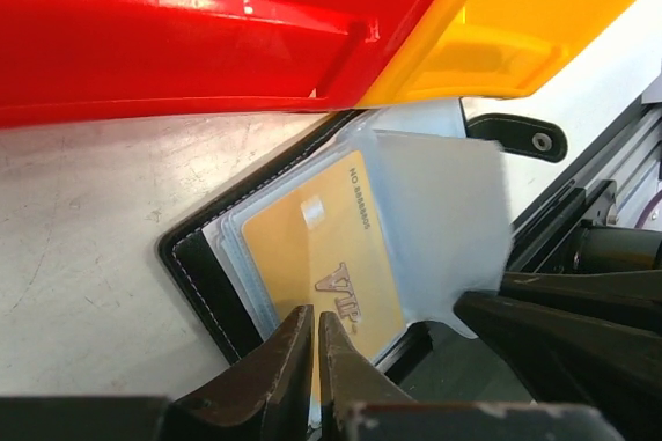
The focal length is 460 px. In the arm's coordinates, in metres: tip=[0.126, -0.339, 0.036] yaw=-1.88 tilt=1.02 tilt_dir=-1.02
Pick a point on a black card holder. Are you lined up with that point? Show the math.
Black card holder: pixel (185, 252)
Going straight down, the gripper lands at: (276, 307)
Offset right in the image ≈ -0.036 m
Offset up in the image ≈ 0.024 m
Image right, in the arm's axes = (cos(yaw), sin(yaw)) = (cos(-1.88), sin(-1.88)) = (-0.304, -0.953)
Image up, in the arm's axes = (-sin(yaw), cos(yaw)) = (0.953, -0.304)
Move = offset right × image right + offset up × image up = -0.036 × (-0.304, -0.953) + 0.024 × (0.953, -0.304) = (0.034, 0.027) m
Target = tip + move = (0.126, -0.339) + (0.034, 0.027) = (0.160, -0.312) m
Distance to move = √(0.034² + 0.027²) = 0.043 m
Lined up (within 0.02 m)? 0.043 ≥ 0.02, so no
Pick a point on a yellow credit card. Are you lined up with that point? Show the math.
Yellow credit card: pixel (316, 243)
Going straight down, the gripper lands at: (276, 307)
Offset right in the image ≈ 0.010 m
Offset up in the image ≈ 0.023 m
Image right, in the arm's axes = (cos(yaw), sin(yaw)) = (cos(-1.88), sin(-1.88)) = (-0.304, -0.953)
Image up, in the arm's axes = (-sin(yaw), cos(yaw)) = (0.953, -0.304)
Move = offset right × image right + offset up × image up = 0.010 × (-0.304, -0.953) + 0.023 × (0.953, -0.304) = (0.019, -0.017) m
Target = tip + move = (0.126, -0.339) + (0.019, -0.017) = (0.145, -0.356) m
Distance to move = √(0.019² + (-0.017)²) = 0.025 m
Lined up (within 0.02 m)? 0.025 ≥ 0.02, so no
